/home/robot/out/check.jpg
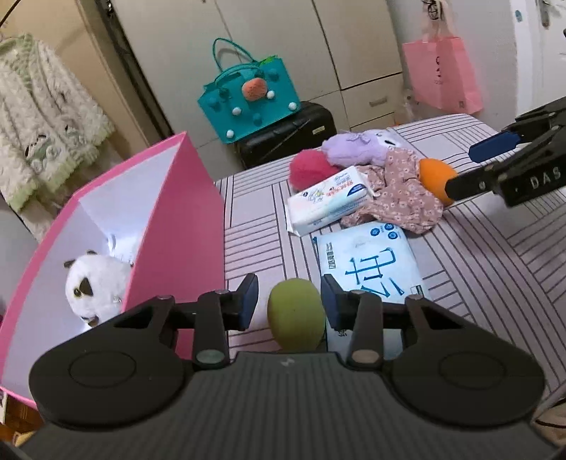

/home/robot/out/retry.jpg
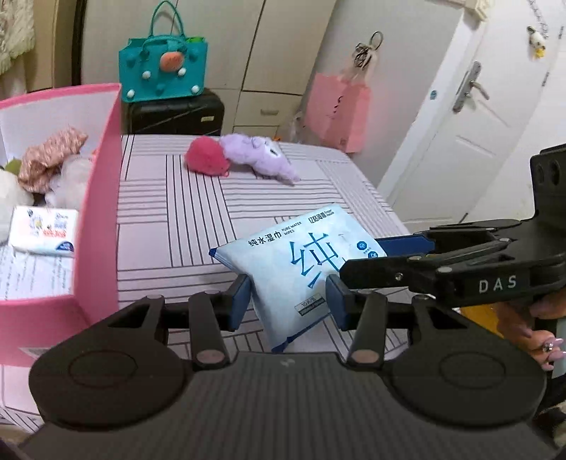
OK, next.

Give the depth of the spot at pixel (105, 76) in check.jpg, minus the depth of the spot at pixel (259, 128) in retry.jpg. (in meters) -0.498
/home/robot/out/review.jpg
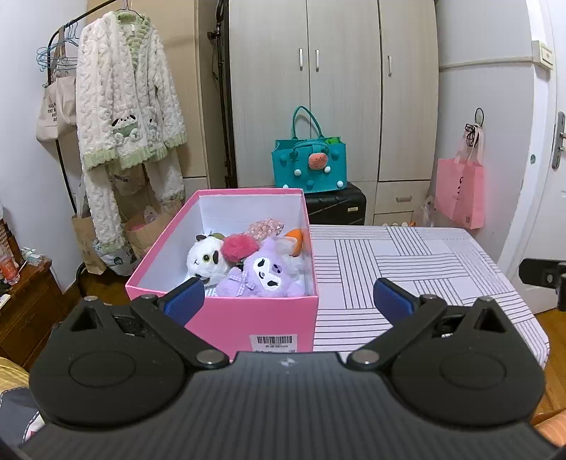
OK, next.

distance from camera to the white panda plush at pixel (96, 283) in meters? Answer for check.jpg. 0.212
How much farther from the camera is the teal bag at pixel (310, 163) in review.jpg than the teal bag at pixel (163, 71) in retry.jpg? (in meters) 0.312
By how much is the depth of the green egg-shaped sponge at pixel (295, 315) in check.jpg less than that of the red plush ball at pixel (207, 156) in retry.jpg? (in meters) 0.170
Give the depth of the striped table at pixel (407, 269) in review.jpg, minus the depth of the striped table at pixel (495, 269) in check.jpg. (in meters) 0.276
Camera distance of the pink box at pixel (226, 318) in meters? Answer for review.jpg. 0.244
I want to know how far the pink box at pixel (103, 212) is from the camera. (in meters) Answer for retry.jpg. 0.167
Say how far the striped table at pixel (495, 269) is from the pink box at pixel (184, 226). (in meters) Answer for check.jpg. 0.250
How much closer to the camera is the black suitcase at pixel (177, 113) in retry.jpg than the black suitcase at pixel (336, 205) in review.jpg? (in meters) 0.285
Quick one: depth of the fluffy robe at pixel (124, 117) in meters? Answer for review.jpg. 0.772
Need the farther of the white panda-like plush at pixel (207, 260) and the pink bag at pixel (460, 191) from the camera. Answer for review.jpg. pink bag
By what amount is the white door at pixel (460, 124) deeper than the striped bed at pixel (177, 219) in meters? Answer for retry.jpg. 0.549
